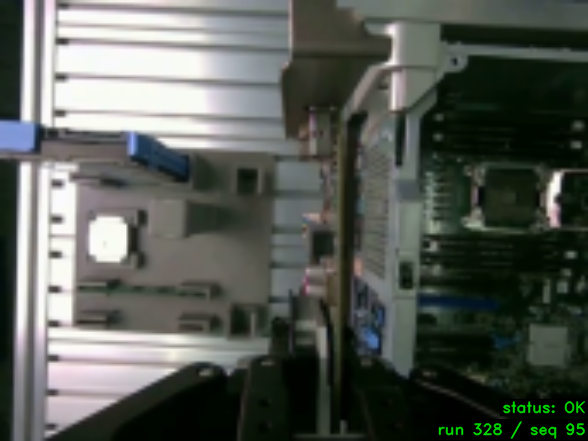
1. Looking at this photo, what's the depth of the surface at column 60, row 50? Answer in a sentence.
The image puts the surface at column 60, row 50 at a depth of 40.4 cm.
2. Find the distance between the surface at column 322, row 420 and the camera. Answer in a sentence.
By my estimate, the surface at column 322, row 420 is 11.2 cm from the camera.
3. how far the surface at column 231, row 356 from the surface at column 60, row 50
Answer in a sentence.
The real-world distance between the surface at column 231, row 356 and the surface at column 60, row 50 is approximately 39.7 cm.
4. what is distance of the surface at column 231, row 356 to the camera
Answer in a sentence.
The surface at column 231, row 356 lies at roughly 41.1 cm from the camera.
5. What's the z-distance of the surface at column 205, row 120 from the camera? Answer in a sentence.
By my estimate, the surface at column 205, row 120 is 40.5 cm from the camera.
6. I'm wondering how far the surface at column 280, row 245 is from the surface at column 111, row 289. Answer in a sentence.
The vector from the surface at column 111, row 289 to the surface at column 280, row 245 has a length of 18.5 cm.
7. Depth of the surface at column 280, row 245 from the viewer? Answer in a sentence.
The image puts the surface at column 280, row 245 at a depth of 40.9 cm.
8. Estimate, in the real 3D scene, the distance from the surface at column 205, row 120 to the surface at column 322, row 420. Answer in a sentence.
The 3D distance between the surface at column 205, row 120 and the surface at column 322, row 420 comes to 35.9 cm.
